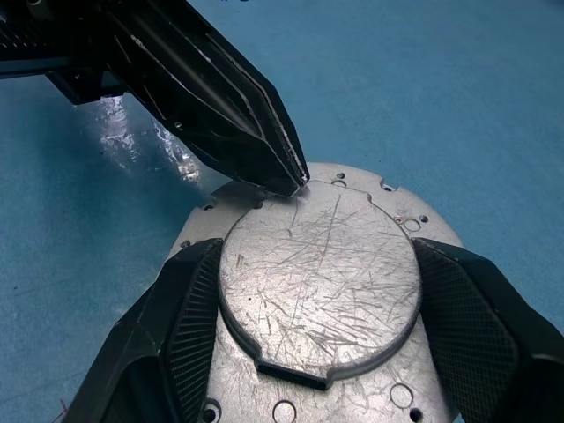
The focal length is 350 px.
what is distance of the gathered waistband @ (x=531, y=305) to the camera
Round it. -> I'd need a view that shows the gathered waistband, and this one doesn't.
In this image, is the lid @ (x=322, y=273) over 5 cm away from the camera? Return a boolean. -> true
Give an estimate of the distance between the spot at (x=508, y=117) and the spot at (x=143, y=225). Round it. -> About 23 cm, straight-line.
